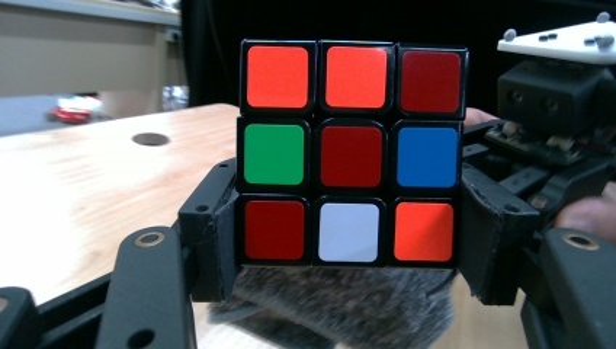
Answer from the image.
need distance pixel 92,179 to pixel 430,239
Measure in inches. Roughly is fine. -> 14
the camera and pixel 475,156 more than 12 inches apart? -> no
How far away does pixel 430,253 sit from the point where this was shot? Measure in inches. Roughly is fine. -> 3
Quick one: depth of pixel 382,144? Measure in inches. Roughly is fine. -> 3
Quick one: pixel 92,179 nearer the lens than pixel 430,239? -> no
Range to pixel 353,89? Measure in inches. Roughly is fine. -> 3
